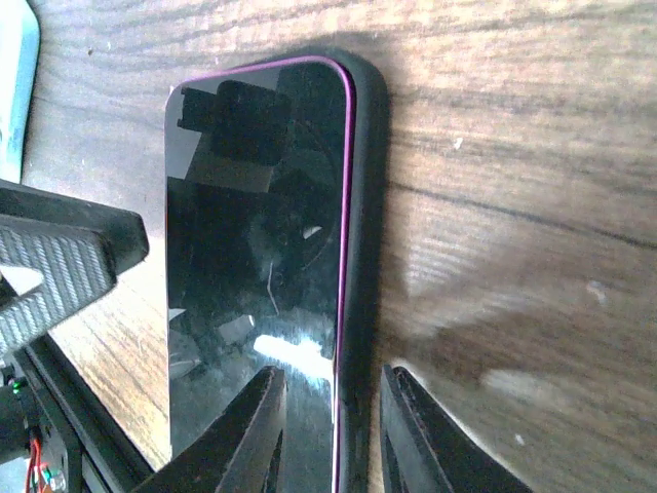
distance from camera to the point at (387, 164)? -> 10.2 centimetres
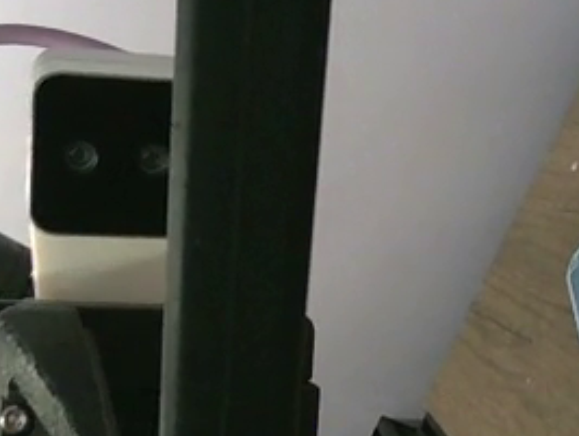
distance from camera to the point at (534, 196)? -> 64.0 centimetres
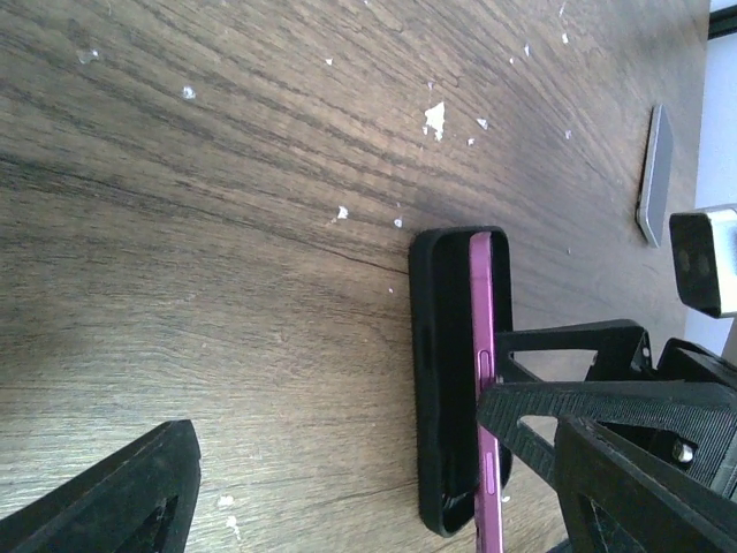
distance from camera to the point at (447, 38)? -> 22.2 centimetres
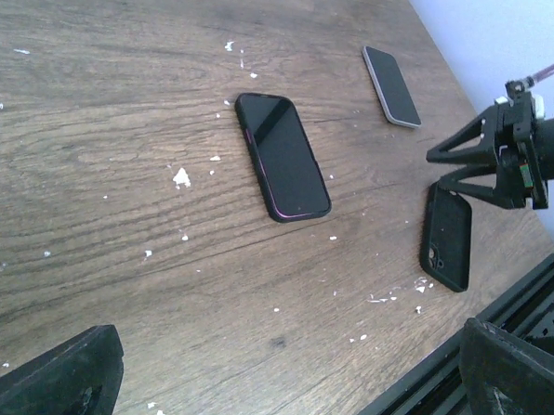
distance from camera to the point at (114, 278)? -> 27.3 centimetres
